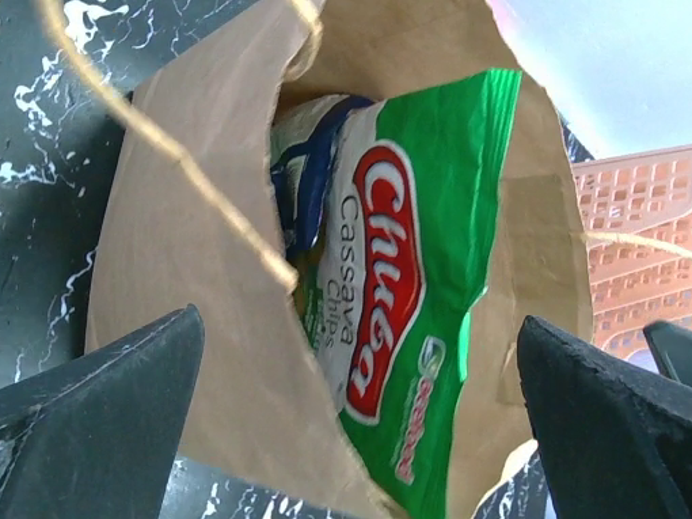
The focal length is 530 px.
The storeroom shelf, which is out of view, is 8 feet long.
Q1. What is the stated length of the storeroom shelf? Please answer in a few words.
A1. 8 feet

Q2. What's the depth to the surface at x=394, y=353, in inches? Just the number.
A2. 10

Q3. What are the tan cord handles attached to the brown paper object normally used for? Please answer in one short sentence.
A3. They are used for carrying it by hand.

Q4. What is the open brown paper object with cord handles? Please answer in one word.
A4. Bag

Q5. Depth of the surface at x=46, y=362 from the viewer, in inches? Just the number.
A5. 15

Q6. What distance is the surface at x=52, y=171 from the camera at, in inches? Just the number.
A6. 16

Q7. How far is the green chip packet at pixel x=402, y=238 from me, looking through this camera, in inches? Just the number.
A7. 10

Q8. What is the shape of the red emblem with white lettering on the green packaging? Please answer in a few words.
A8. An elongated oval

